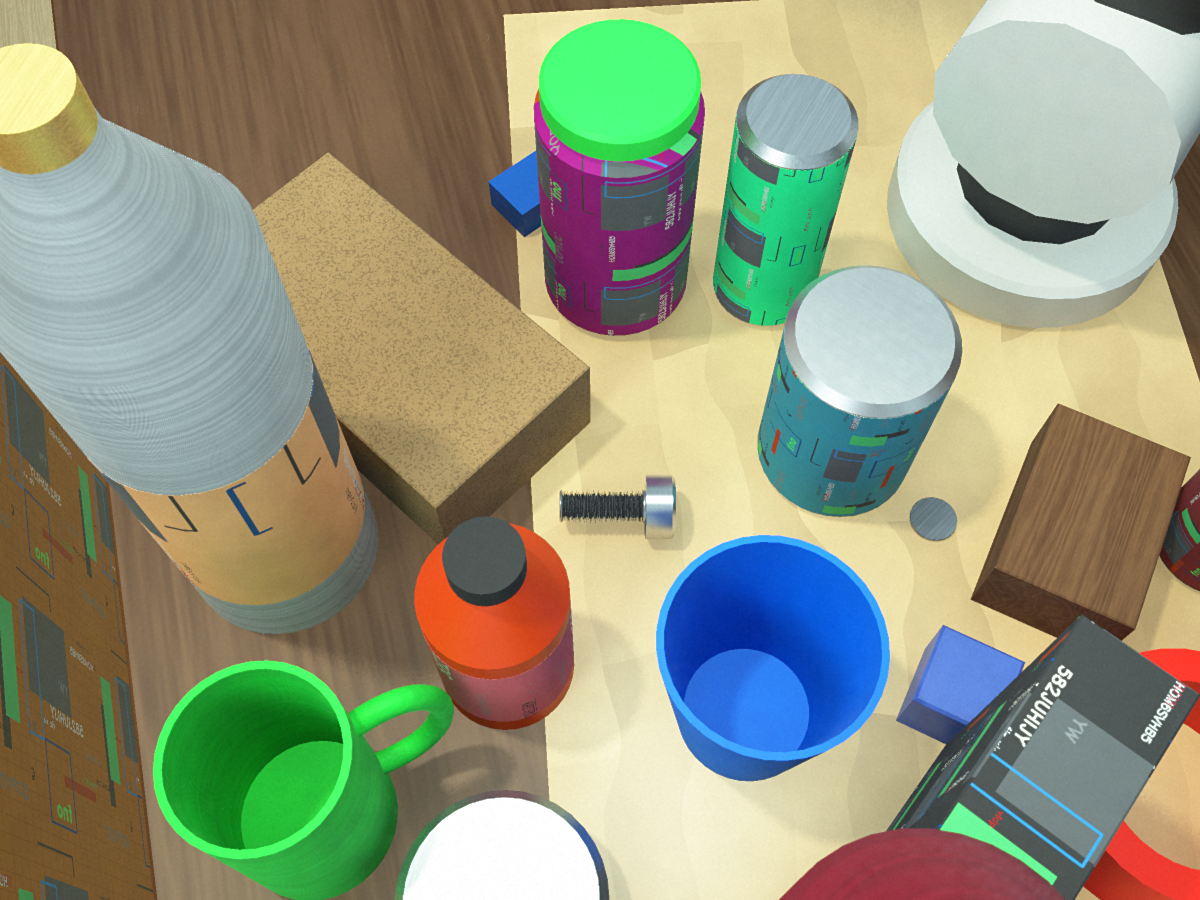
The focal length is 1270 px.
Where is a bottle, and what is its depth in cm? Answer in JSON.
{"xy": [498, 622], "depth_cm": 47.0}
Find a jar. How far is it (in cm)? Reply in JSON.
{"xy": [618, 173], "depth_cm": 53.4}
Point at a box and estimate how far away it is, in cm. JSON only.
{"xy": [419, 353], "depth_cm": 58.6}
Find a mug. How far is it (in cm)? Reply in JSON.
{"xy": [282, 772], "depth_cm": 55.3}
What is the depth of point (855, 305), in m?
0.534
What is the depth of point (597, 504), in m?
0.591
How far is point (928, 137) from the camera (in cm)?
66.8
